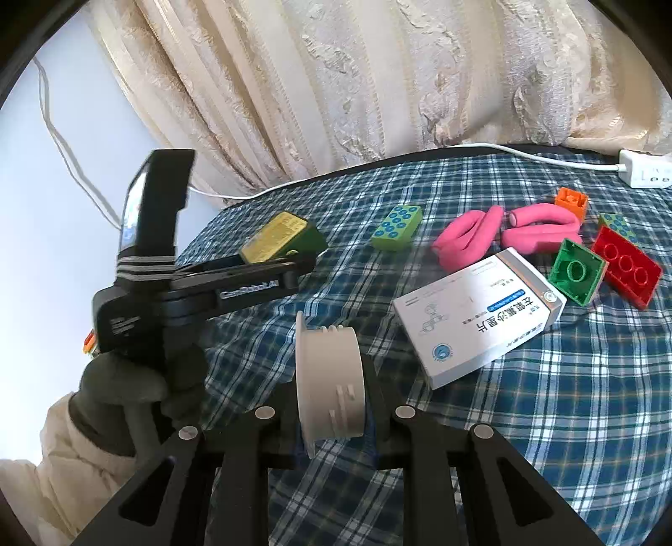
Need depth of the white flanged plastic cap at (328, 370) from the camera.
About 9.4 centimetres.
Could you figure out which of the spot at pixel (119, 293) and the light green studded brick at (397, 227) is farther away?
The light green studded brick at (397, 227) sits farther back.
Measure how far the white medicine box at (479, 311) and the white flanged plastic cap at (328, 370) are from each other.
Roughly 9.7 centimetres in a straight line.
Measure the straight-line distance from the spot at pixel (337, 210) to the light green studded brick at (397, 227).
Looks like 14.0 centimetres.
whether the spot at pixel (162, 338) is farther from the viewer than the white medicine box at (479, 311)
Yes or no?
no
Quick one: depth of the spot at pixel (524, 370)?
It's roughly 11.6 centimetres from the lens.
What is the depth value of the spot at pixel (347, 390)?
9.0 centimetres from the camera.
Tell which is farther away: the spot at pixel (560, 323) or the spot at pixel (337, 210).
It would be the spot at pixel (337, 210).
